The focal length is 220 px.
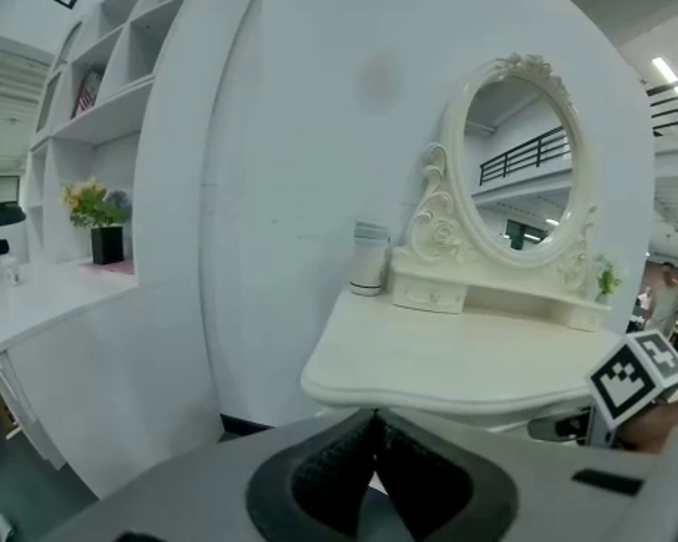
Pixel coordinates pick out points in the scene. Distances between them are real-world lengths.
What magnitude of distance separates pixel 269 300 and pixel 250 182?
370mm

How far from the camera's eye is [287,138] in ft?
2.015

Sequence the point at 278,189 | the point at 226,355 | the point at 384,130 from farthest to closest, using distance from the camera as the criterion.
the point at 226,355
the point at 278,189
the point at 384,130

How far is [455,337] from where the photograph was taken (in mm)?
354

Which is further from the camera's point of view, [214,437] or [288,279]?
[214,437]

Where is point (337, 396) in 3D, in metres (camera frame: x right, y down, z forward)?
(-0.004, 0.133, 0.214)

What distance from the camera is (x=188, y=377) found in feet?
2.146

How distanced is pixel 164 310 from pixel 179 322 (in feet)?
0.262

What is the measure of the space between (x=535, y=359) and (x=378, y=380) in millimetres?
298

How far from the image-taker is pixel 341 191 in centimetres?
62.0

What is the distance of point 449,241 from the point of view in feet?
1.825

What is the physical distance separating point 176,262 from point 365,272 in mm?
555

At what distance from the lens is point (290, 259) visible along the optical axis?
67.4 centimetres

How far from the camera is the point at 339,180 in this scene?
24.28 inches

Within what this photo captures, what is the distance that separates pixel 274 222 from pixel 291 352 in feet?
1.405

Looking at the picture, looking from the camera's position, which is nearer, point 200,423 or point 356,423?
point 356,423

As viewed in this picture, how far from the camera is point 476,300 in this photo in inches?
21.02

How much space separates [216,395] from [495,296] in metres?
1.120

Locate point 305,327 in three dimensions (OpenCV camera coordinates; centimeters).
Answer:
(-11.2, 18.0, 70.5)

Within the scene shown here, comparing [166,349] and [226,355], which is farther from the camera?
[226,355]

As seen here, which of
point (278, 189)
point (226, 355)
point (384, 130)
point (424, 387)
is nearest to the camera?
point (424, 387)

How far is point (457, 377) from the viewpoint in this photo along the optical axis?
0.239 m

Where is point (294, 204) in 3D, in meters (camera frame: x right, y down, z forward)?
(-0.130, -0.194, 0.645)
